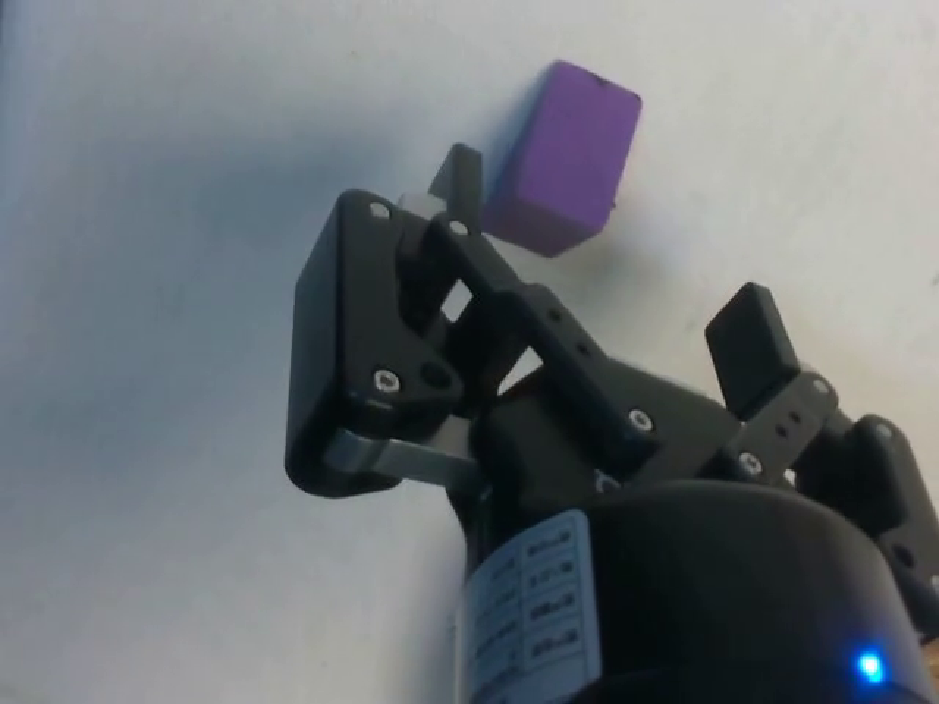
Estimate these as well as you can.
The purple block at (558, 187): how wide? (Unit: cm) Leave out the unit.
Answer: 3.2
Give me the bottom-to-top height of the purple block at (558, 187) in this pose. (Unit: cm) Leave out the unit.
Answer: 2.9
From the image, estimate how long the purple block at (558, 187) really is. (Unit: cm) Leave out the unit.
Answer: 5.7
